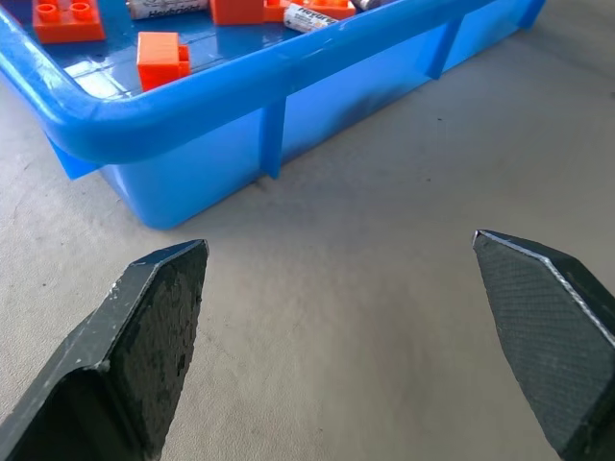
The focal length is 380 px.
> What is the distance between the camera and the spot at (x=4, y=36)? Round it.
4 inches
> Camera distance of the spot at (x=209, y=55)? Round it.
8 inches
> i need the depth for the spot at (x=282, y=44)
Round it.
4 inches
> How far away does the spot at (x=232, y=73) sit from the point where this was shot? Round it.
4 inches
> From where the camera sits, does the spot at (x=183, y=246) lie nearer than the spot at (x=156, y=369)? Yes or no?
no
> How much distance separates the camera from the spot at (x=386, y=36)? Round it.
5 inches
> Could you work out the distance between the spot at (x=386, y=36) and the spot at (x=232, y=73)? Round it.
3 inches
